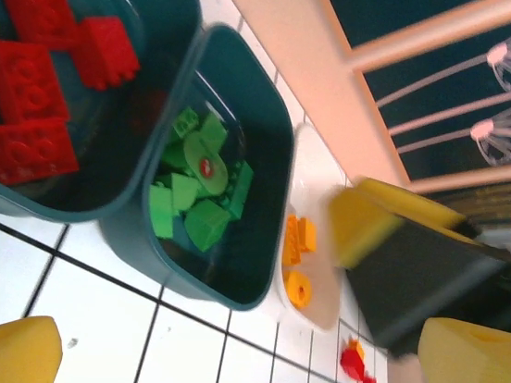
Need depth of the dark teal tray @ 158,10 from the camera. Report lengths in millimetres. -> 316 mm
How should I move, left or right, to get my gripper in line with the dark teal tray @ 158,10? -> left
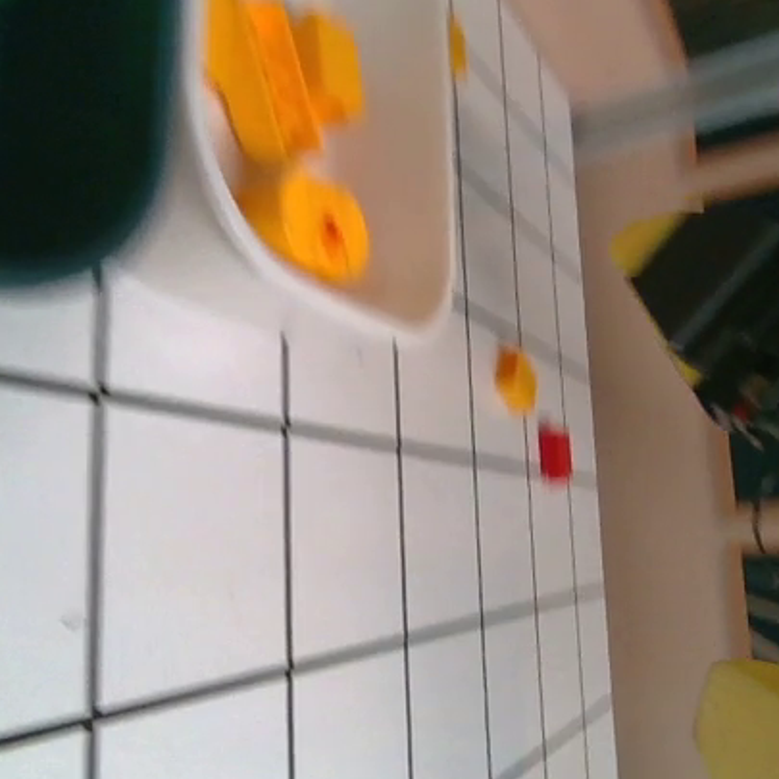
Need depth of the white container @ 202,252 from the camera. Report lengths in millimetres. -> 225 mm
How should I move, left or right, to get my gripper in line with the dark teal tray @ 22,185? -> left
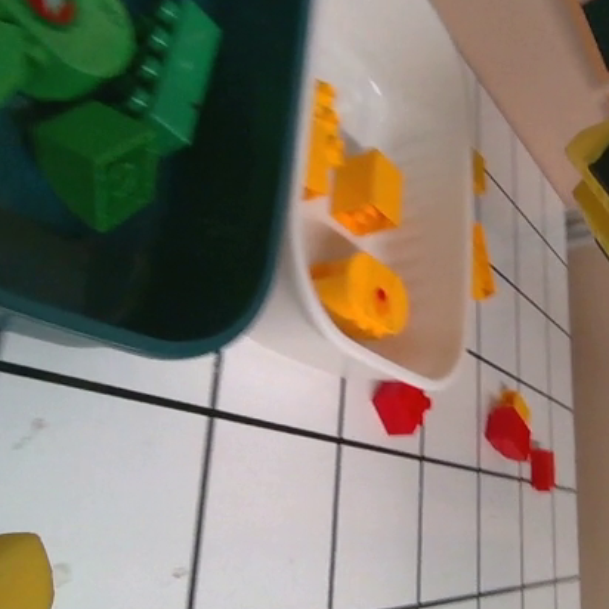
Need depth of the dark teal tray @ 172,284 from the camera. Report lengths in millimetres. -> 238 mm
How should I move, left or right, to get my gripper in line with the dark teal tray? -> left
